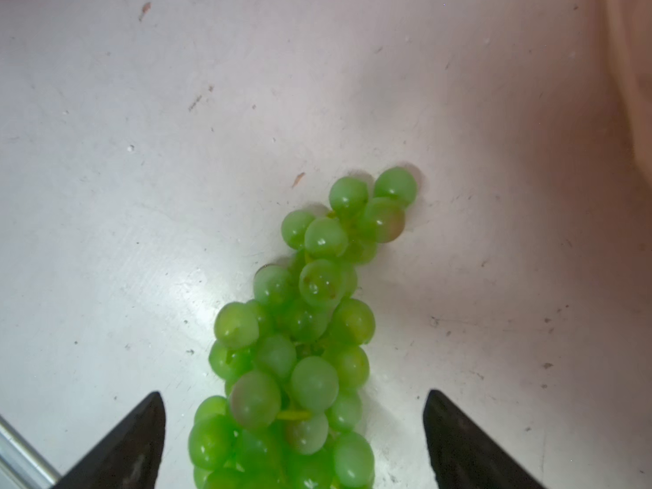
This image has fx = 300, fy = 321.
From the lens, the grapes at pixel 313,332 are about 12.3 centimeters away.
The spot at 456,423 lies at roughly 8.2 centimeters from the camera.
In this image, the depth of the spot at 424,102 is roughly 14.8 centimeters.
